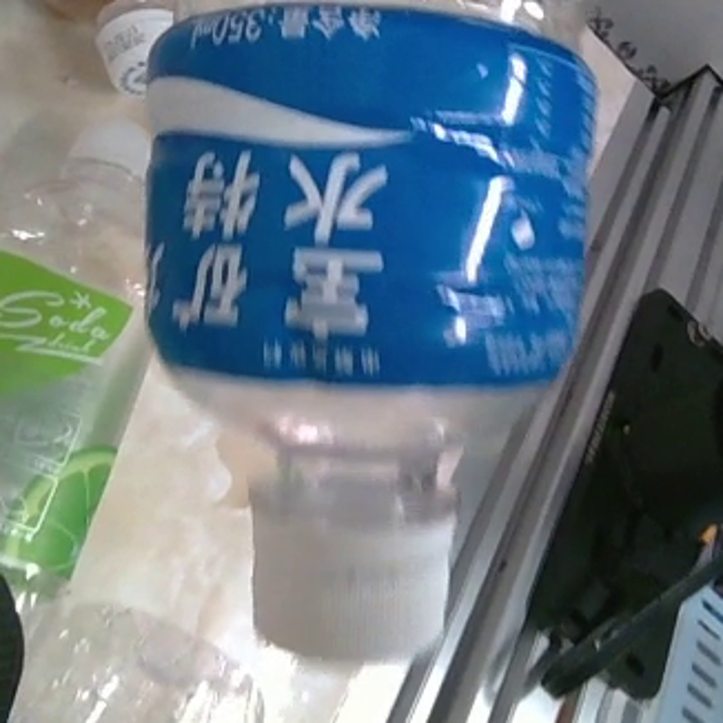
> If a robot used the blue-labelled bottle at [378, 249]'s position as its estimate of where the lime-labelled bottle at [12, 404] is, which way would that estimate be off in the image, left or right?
Right
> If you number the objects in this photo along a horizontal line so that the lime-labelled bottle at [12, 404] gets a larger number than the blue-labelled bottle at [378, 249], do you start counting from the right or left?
Right
